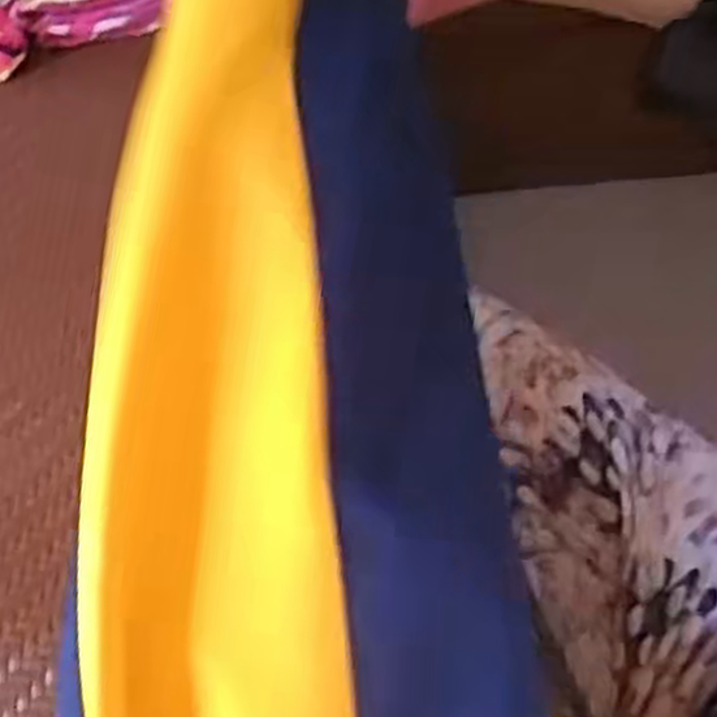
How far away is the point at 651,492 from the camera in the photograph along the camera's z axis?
573 mm

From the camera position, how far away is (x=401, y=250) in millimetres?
279

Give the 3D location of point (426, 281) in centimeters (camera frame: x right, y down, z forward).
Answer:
(1.7, -2.1, 27.6)

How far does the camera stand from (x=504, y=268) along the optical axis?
1140 millimetres

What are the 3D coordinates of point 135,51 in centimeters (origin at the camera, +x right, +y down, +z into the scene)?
(-13.9, -19.0, 59.6)

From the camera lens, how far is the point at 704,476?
0.579 metres

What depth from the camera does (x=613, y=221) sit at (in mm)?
1078

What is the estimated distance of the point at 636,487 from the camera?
57.4 cm

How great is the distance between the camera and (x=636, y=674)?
550mm

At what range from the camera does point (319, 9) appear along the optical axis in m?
0.319

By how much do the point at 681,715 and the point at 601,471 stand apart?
0.130 metres

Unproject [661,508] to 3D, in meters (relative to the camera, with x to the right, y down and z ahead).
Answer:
(0.163, 0.082, 0.571)

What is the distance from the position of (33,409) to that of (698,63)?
12.66 inches

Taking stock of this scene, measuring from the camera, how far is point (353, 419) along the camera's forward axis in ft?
0.824
